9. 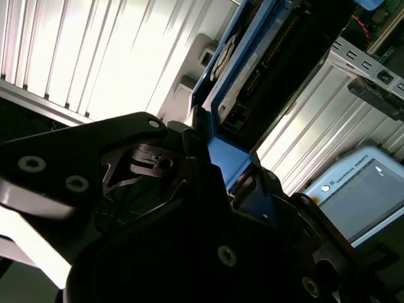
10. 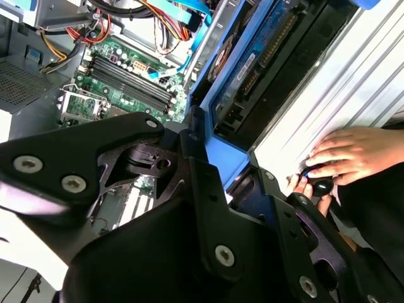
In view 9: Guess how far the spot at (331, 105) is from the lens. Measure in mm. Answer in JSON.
{"answer_mm": 475}
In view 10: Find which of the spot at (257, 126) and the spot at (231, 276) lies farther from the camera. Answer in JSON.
{"answer": "spot at (257, 126)"}
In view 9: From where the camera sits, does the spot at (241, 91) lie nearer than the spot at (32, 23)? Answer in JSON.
{"answer": true}
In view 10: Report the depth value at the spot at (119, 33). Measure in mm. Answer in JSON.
{"answer_mm": 367}
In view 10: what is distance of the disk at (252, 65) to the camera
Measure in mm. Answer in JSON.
{"answer_mm": 123}
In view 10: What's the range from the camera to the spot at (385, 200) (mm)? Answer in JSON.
{"answer_mm": 557}
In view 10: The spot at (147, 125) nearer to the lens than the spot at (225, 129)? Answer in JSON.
{"answer": true}
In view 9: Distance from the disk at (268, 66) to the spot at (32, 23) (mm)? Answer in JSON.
{"answer_mm": 462}
